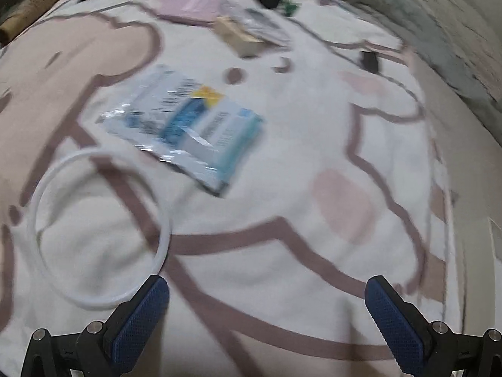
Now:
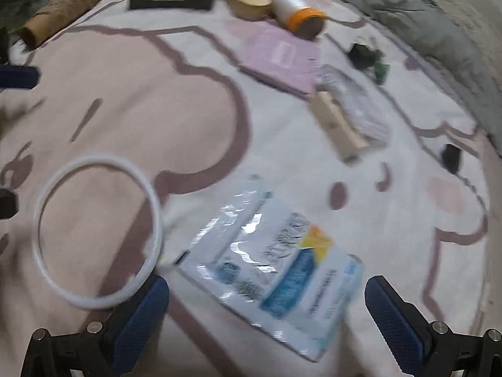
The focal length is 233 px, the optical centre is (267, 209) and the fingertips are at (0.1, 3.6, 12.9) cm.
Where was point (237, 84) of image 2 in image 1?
[155, 25]
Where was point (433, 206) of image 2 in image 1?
[347, 88]
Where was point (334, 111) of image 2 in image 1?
[229, 26]
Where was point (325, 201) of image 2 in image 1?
[221, 78]
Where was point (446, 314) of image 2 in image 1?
[388, 178]
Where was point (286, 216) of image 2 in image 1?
[180, 80]
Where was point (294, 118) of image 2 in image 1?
[199, 37]
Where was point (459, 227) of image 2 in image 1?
[384, 107]
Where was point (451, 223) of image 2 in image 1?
[373, 103]
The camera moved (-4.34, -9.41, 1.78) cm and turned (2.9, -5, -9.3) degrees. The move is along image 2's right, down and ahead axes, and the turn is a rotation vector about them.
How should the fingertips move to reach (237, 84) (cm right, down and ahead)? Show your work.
Match in image 1: (155, 25)
Lens distortion: too large to triangulate
Depth by eye ≈ 15.4 cm
Right of the camera ≈ -2.2 cm
Down from the camera ≈ -9.3 cm
Offset = (right, down, depth) - fingertips = (-2.2, -9.3, 15.4) - (0.1, 3.6, 12.9) = (-2.3, -12.9, 2.5) cm
Between the fingers? no
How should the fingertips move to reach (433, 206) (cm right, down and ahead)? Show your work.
Match in image 1: (347, 88)
Lens distortion: too large to triangulate
Depth by eye ≈ 18.4 cm
Right of the camera ≈ 16.1 cm
Down from the camera ≈ -0.3 cm
Offset = (right, down, depth) - fingertips = (16.1, -0.3, 18.4) - (0.1, 3.6, 12.9) = (16.0, -3.9, 5.5) cm
Between the fingers? no
